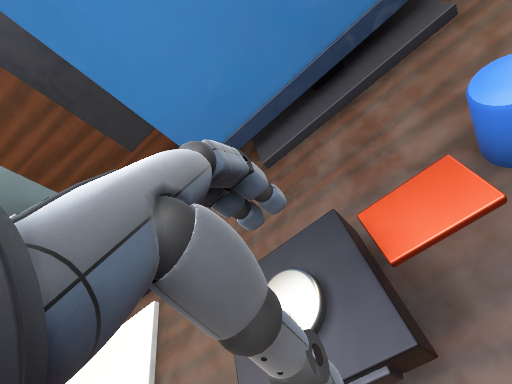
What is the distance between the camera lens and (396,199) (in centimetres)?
18.8

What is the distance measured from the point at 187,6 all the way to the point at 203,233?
0.36 m

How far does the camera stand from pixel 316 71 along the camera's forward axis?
0.41 m

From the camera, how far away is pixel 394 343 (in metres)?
0.17

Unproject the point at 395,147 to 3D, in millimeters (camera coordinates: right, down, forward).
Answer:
(167, -53, 330)

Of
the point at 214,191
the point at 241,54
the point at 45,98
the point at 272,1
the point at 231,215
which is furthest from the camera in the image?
the point at 45,98

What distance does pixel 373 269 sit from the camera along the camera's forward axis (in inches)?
8.02

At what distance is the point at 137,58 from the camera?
35.5 cm

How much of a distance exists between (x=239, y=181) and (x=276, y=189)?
0.097 ft

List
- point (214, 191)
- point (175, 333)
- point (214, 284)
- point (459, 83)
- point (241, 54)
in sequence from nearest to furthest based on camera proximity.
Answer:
point (214, 284) < point (214, 191) < point (459, 83) < point (241, 54) < point (175, 333)

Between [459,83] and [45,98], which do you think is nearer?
[459,83]

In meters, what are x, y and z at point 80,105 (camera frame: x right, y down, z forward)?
(-0.242, -0.119, 0.379)

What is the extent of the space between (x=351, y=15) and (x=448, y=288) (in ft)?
1.16

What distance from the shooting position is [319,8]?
36.2 centimetres

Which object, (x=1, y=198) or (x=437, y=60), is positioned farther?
(x=1, y=198)

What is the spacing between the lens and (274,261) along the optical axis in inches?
10.31

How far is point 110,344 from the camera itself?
488mm

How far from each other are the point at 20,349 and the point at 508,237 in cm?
29.6

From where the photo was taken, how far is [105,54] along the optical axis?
0.34 meters

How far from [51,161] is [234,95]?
66.7 cm

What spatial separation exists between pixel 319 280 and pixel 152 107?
1.081ft

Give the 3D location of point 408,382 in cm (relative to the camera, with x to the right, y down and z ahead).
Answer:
(11.8, 14.7, 21.3)

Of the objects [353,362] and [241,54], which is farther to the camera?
[241,54]
